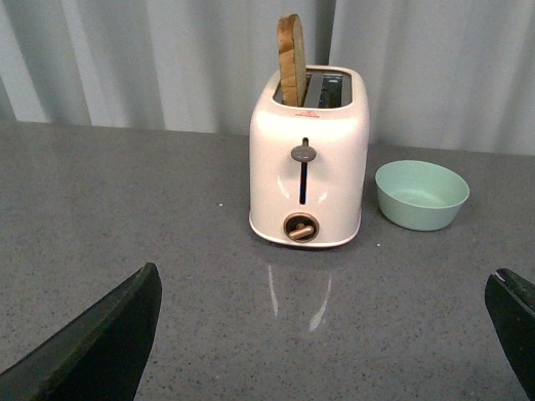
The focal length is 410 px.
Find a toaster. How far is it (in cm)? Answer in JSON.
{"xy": [307, 148], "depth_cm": 39.1}
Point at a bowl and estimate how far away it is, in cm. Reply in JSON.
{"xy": [421, 194], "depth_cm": 58.9}
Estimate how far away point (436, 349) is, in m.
0.365
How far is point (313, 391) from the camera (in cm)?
32.9
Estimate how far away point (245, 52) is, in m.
0.685
